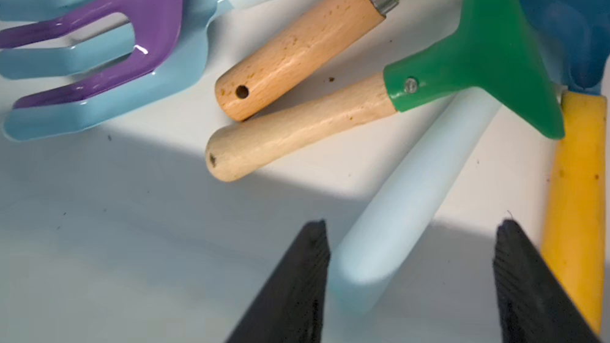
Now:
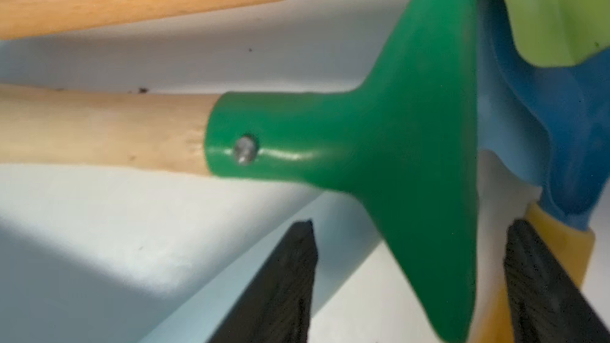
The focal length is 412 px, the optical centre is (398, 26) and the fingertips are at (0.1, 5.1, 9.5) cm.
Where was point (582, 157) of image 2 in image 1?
[588, 51]
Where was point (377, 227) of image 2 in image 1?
[493, 96]
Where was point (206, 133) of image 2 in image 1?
[386, 87]
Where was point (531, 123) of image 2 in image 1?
[551, 46]
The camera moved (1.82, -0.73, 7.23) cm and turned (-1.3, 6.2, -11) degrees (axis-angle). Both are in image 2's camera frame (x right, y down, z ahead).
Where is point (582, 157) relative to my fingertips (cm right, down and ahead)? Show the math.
Match in image 1: (588, 51)
Lens distortion: small, but non-square pixels can throw off triangulation
Depth ≈ 10.7 cm
Right of the camera ≈ 4.8 cm
Down from the camera ≈ 3.2 cm
Offset = (right, down, depth) − fingertips = (4.8, 3.2, 10.7) − (0.1, 5.1, 9.5) = (4.7, -1.9, 1.2) cm
If I closed now, would that point be between the fingertips? no
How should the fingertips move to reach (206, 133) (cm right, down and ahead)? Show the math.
Match in image 1: (386, 87)
Lens distortion: small
With the camera's turn undone = (386, 87) rotated by (1.3, -6.2, 11) degrees = (331, 70)
Parallax in x = 331 − 206 = 125 px
Pixels from centre = 331 − 398 = -67 px
Depth = (focal length × move right − pixels from centre × move ahead) ÷ parallax = (412 × 1.82 − (-67) × 7.23) ÷ 125 = (749.84 − (-484.41)) ÷ 125 = 1234.25 ÷ 125 = 9.9 cm
Right of the camera ≈ -4.6 cm
Down from the camera ≈ 2.4 cm
Offset = (right, down, depth) − fingertips = (-4.6, 2.4, 9.9) − (0.1, 5.1, 9.5) = (-4.7, -2.7, 0.4) cm
If I closed now, would that point be between the fingertips? no
